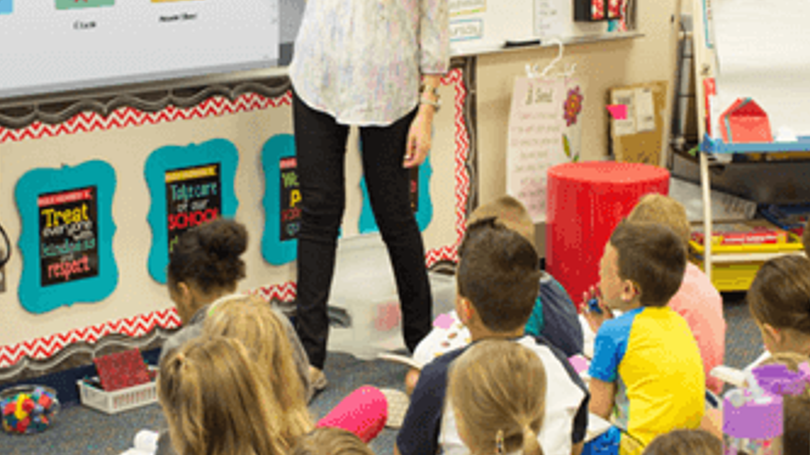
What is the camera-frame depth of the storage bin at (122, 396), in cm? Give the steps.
Edge pixels: (78, 395), (157, 396)
Physical size parallel to the image plane ≈ 19.5 cm
Size in the image = √((157 − 78)² + (396 − 395)²) = 79 px
Focal length ≈ 1430 px
Distance = focal length × physical size / size in the image = 1430 × 19.5 / 79 = 353.0 cm
